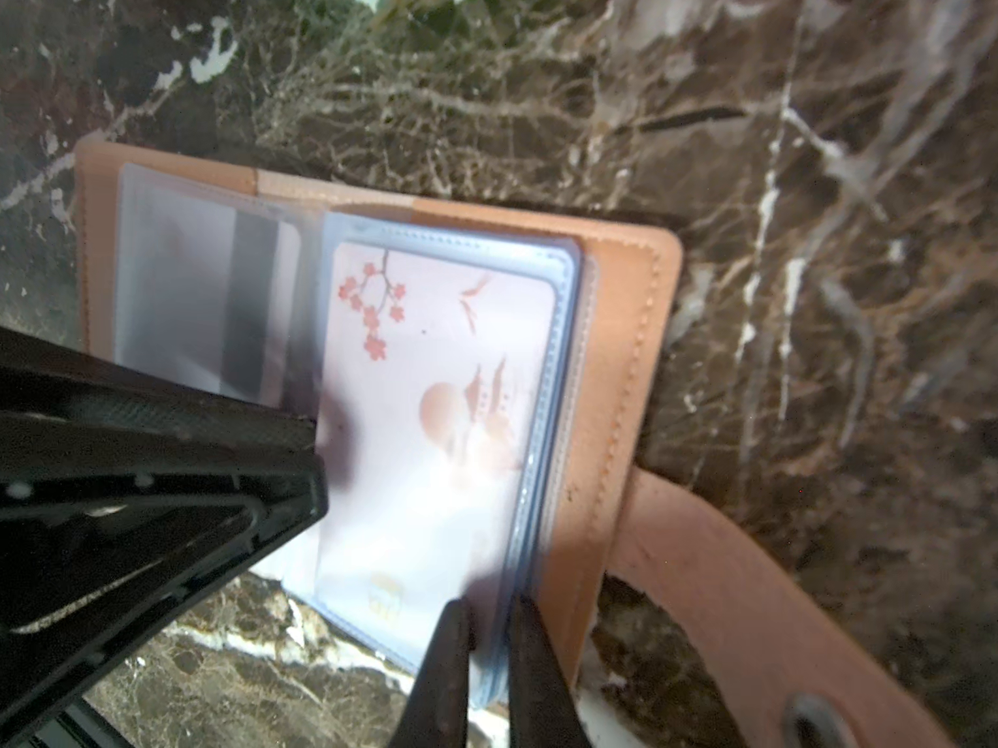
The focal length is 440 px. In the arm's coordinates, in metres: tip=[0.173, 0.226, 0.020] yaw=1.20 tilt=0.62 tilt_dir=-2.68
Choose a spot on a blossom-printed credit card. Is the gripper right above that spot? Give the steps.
Blossom-printed credit card: pixel (439, 330)
Spot straight below the gripper: (499, 600)
Gap right in the picture ≈ -0.009 m
Gap up in the picture ≈ 0.059 m
Picture right, in the arm's axes = (cos(yaw), sin(yaw)) = (cos(1.20), sin(1.20)) = (0.362, 0.932)
Picture up, in the arm's axes = (-sin(yaw), cos(yaw)) = (-0.932, 0.362)
Move = gap right × picture right + gap up × picture up = -0.009 × (0.362, 0.932) + 0.059 × (-0.932, 0.362) = (-0.058, 0.013) m
Target = tip + move = (0.173, 0.226) + (-0.058, 0.013) = (0.115, 0.239) m
Distance to move = √((-0.058)² + 0.013²) = 0.059 m
Lined up (within 0.02 m)? 0.059 ≥ 0.02, so no
